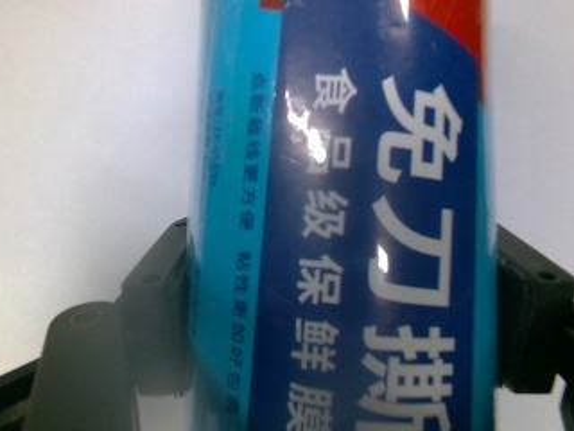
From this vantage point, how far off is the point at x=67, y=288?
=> 8.3 in, roughly.
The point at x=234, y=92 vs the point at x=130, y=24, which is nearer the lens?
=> The nearer one is the point at x=234, y=92.
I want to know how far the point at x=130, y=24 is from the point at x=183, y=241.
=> About 6.7 in.
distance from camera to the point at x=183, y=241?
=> It's roughly 3.4 in from the lens.
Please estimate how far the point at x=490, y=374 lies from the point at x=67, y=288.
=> Close to 8.3 in.
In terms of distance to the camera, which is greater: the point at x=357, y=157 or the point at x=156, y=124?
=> The farther one is the point at x=156, y=124.
